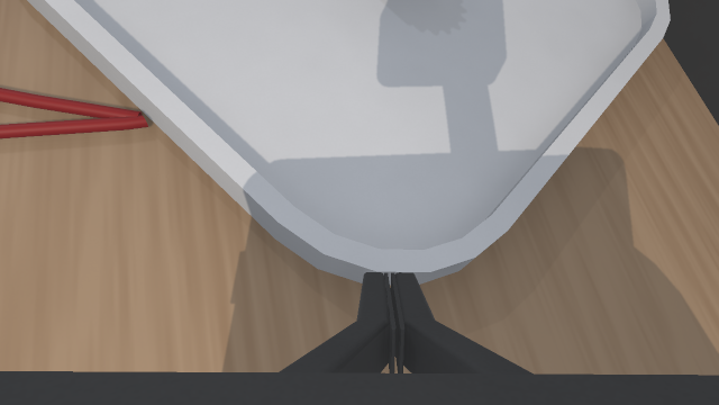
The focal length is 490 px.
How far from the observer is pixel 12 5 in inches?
7.29

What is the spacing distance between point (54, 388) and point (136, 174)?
128 mm

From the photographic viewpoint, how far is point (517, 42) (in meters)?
0.233

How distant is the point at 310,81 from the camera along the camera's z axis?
7.69 inches

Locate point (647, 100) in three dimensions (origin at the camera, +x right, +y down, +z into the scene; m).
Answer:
(0.142, -0.050, 0.239)

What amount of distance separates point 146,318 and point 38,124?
7.6 centimetres

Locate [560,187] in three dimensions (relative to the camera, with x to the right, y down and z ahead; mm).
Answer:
(83, -6, 202)

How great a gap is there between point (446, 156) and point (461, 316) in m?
0.063

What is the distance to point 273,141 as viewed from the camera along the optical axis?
0.586ft

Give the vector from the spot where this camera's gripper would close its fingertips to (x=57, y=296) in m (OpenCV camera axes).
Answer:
(-0.097, 0.002, 0.008)

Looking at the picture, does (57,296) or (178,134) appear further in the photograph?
(178,134)

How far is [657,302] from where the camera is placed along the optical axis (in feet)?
0.611

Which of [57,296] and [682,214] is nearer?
[57,296]

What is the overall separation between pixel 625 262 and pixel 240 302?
0.484ft

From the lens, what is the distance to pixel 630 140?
22.4 centimetres

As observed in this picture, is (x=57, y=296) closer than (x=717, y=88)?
Yes

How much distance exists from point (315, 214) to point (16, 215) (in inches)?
3.65

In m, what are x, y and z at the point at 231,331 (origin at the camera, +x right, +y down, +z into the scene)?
(-0.039, 0.039, 0.148)

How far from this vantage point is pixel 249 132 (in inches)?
7.02

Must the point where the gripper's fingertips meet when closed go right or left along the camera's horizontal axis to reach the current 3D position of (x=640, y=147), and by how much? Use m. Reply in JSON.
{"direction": "right", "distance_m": 0.121}

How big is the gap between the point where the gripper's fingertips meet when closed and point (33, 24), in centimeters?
16.8

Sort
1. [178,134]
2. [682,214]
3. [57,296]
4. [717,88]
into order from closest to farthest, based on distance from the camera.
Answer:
[57,296] < [178,134] < [682,214] < [717,88]

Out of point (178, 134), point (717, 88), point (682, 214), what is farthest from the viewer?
point (717, 88)

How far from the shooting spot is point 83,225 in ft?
0.503

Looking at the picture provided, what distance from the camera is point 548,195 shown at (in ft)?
0.652

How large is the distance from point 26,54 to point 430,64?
15.7 centimetres
